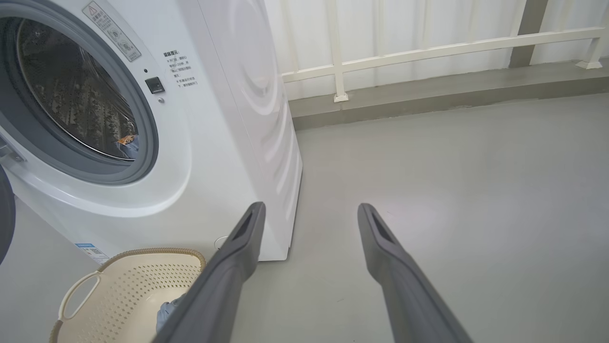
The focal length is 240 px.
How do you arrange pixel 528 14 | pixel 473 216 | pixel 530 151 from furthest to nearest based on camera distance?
pixel 528 14 → pixel 530 151 → pixel 473 216

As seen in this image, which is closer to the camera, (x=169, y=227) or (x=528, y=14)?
(x=169, y=227)

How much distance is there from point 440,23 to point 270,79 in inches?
34.05

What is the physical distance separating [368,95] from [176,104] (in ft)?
3.178

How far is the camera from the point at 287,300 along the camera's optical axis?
487 millimetres

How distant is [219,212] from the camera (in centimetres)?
46.0

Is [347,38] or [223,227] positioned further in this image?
[347,38]

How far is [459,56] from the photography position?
3.540 feet

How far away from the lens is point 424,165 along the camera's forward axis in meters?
0.746

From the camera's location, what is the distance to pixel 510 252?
45.8 cm

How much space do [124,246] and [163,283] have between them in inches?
5.37

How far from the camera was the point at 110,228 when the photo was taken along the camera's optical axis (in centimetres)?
52.9

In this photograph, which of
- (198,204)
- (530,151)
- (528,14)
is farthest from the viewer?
(528,14)

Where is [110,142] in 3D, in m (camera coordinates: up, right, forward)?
(0.062, -0.446, 0.522)

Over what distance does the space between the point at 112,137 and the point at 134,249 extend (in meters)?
0.281

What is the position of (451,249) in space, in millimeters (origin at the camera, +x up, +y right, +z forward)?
(-174, 322, 498)

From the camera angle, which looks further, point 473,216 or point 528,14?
point 528,14

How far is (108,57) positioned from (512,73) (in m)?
1.432

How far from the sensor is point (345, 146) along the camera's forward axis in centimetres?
94.4

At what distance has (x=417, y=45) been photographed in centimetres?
101.5

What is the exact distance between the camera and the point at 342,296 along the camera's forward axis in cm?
46.8

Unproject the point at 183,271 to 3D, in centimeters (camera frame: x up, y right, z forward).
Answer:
(-23.7, -27.9, 52.9)

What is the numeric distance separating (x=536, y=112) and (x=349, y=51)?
770 millimetres
